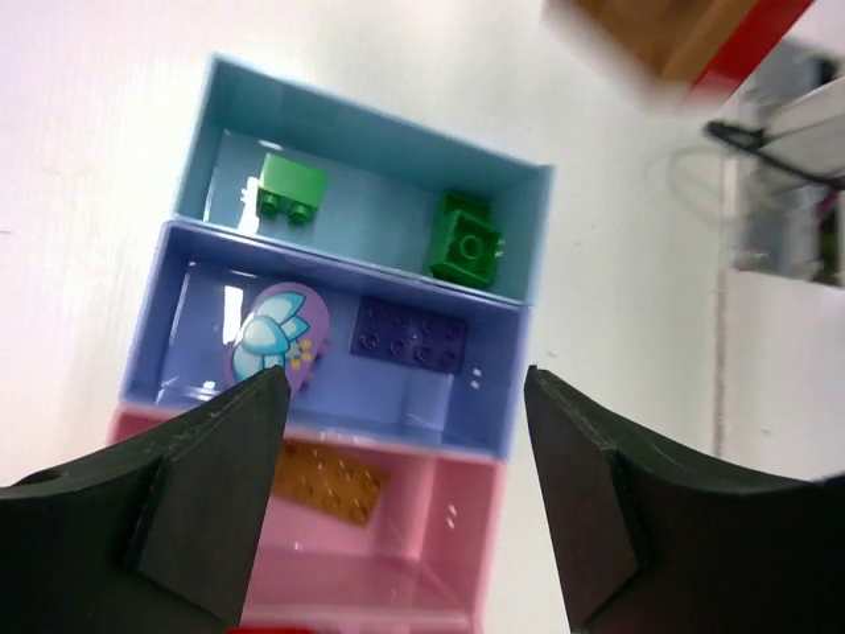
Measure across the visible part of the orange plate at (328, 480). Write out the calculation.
True span ≈ 3.2 cm
Opposite edges: (316, 510), (338, 451)
Apparent span = √((338 − 316)² + (510 − 451)²) = 63 px
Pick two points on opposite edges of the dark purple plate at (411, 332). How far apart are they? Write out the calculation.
True span ≈ 6.6 cm
Opposite edges: (356, 324), (464, 349)
Apparent span = √((464 − 356)² + (349 − 324)²) = 111 px
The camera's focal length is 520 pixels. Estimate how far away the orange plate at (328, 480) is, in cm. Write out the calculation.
Depth = focal length × true span ÷ apparent span = 520 × 3.2 ÷ 63 = 26.4 cm
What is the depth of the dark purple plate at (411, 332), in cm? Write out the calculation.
Depth = focal length × true span ÷ apparent span = 520 × 6.6 ÷ 111 = 30.9 cm
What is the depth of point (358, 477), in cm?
28.2
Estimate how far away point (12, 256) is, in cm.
24.9
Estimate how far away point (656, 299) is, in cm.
37.3
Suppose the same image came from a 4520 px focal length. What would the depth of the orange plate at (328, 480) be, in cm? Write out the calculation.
Depth = focal length × true span ÷ apparent span = 4520 × 3.2 ÷ 63 = 229.6 cm
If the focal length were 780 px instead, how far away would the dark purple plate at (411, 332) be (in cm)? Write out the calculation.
Depth = focal length × true span ÷ apparent span = 780 × 6.6 ÷ 111 = 46.4 cm
